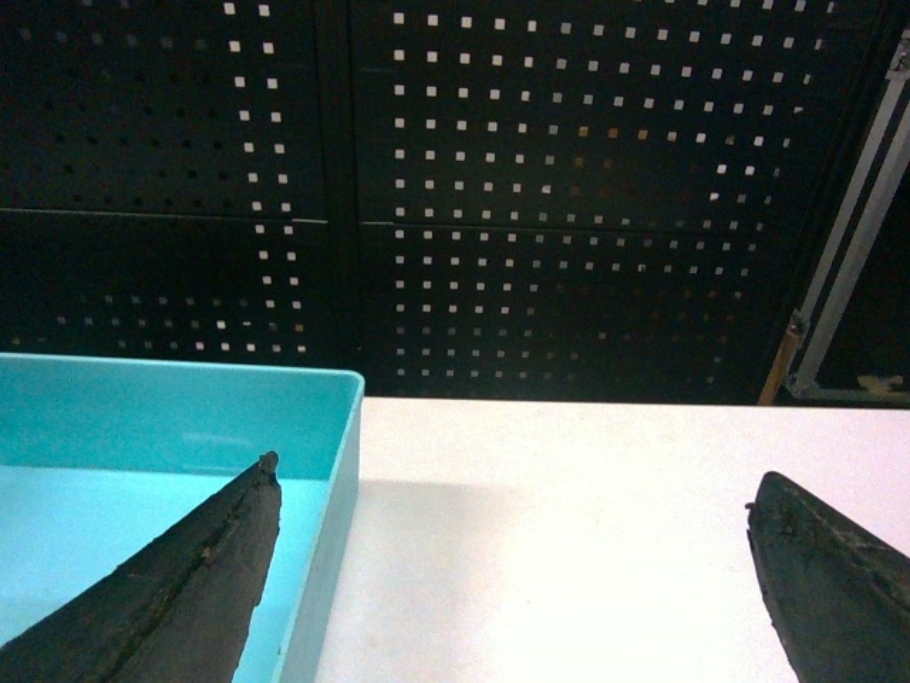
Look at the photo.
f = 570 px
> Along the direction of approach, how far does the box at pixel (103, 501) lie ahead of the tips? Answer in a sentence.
The forward offset of the box at pixel (103, 501) from the gripper's fingertips along the gripper's axis is 221 mm.
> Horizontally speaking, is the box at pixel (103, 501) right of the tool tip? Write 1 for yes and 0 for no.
0
